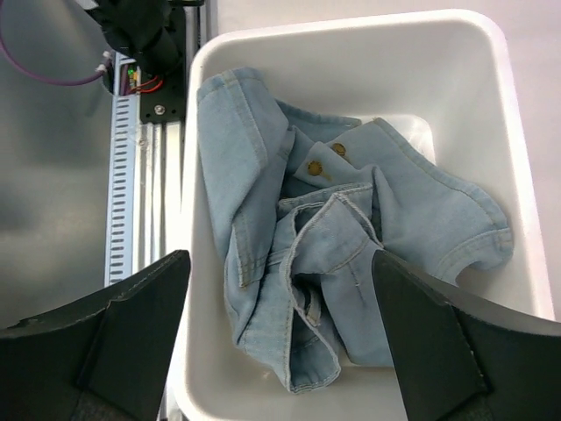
**Question:** How much further from the camera does the point at (483, 285) appear to be than the point at (88, 377) (inches)? No need to be exact. Spell it out.
**Answer:** Nine inches

**Question:** how far away is the point at (413, 229) from the camera in this shot
[inches] No need to be exact. Spell it out.
**Answer:** Twelve inches

**Question:** checking depth order, the point at (157, 146) or the point at (437, 407) nearer the camera?
**Answer:** The point at (437, 407)

**Question:** Give me the depth of the point at (94, 348). [inches] No need to be exact. Spell it out.
**Answer:** Three inches

**Question:** The point at (232, 287): less than 7 inches from camera? (Y/N)
**Answer:** N

**Question:** Distance of the point at (437, 407) relative to the point at (413, 229) (inches)? No need to be exact. Spell it out.
**Answer:** Nine inches

